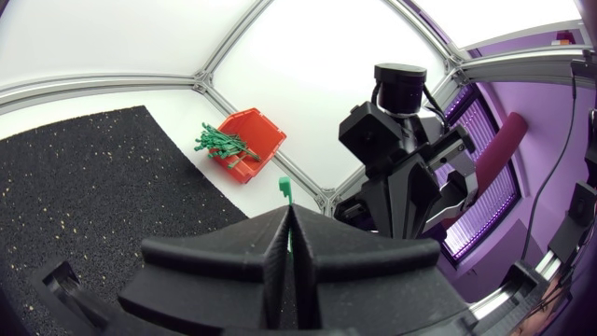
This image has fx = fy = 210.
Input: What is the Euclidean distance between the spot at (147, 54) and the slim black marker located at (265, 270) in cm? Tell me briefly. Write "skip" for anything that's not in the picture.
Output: skip
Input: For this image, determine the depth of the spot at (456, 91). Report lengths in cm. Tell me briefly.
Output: Roughly 58.2 centimetres from the viewpoint.
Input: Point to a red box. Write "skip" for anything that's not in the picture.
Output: (249, 140)
